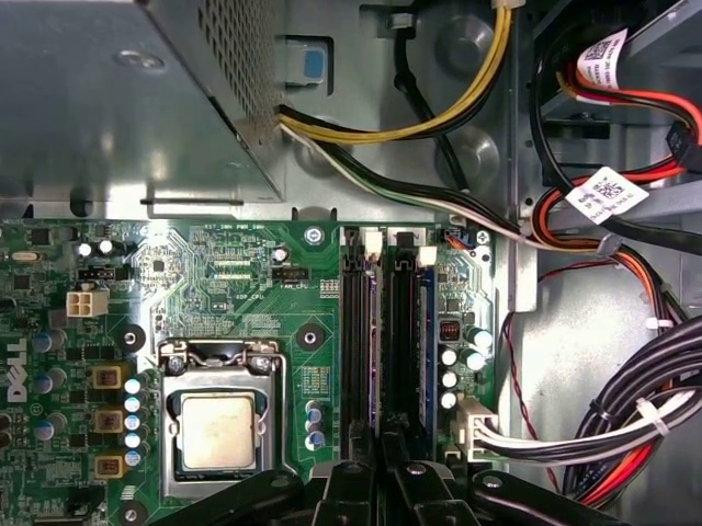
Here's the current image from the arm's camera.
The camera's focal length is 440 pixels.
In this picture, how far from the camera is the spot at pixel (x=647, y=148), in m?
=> 0.200 m
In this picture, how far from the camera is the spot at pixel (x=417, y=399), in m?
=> 0.169 m
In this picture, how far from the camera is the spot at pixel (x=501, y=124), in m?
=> 0.199 m
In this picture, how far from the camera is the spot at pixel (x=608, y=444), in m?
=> 0.139 m
